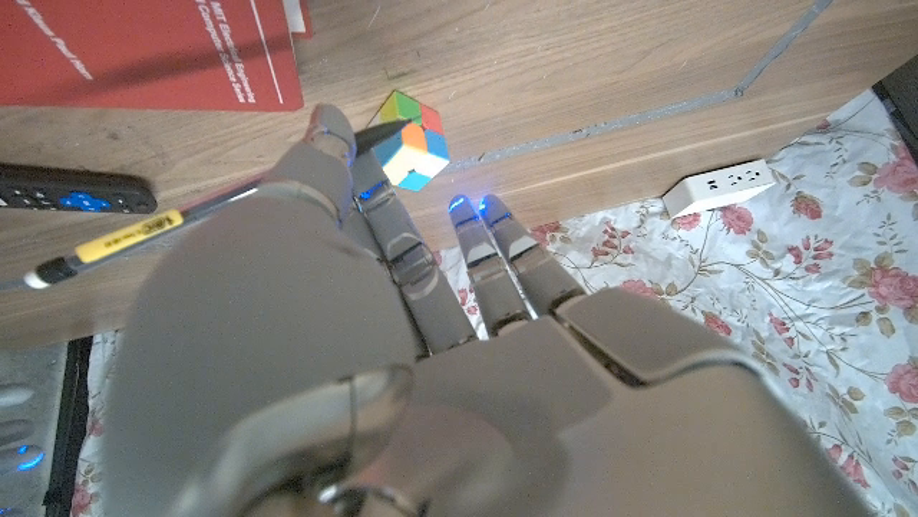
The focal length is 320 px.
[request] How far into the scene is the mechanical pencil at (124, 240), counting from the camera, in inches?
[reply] 4.6 inches
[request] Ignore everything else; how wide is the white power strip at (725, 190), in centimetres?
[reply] 5.9 centimetres
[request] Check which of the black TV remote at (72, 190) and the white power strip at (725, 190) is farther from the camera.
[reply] the white power strip
